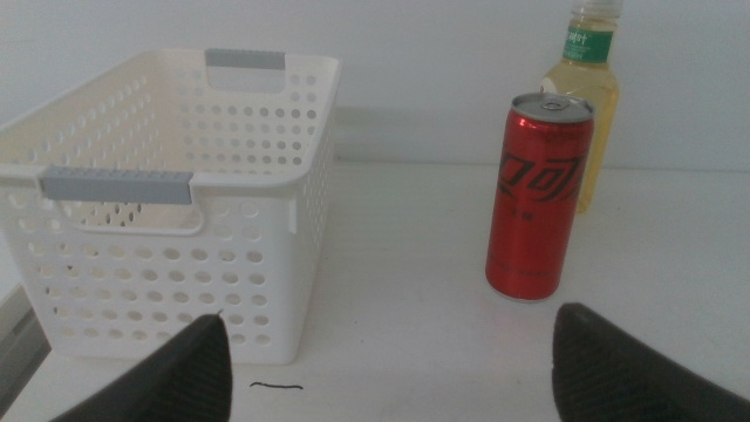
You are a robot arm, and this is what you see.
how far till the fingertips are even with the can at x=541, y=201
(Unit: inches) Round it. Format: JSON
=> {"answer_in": 9}
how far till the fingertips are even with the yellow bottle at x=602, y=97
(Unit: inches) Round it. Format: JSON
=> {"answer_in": 14}
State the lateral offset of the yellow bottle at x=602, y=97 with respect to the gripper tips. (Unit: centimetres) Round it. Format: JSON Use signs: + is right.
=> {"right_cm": 19}
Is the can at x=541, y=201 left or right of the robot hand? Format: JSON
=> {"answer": "right"}
